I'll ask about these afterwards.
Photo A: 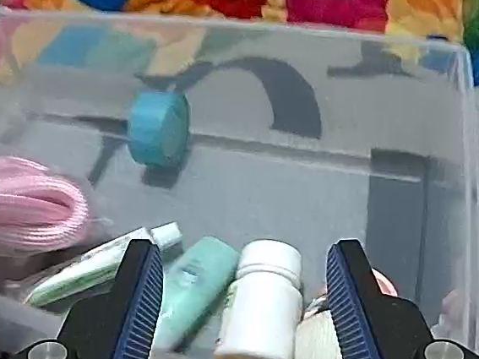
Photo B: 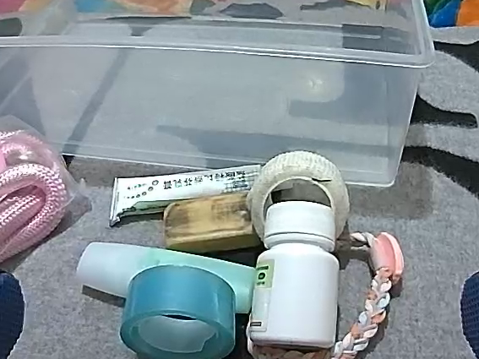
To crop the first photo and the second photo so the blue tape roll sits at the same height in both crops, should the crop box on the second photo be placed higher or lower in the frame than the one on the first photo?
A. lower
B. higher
A. lower

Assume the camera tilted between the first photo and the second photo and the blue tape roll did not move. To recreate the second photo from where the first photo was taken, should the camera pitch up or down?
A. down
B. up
B. up

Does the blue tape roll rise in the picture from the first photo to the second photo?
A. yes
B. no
B. no

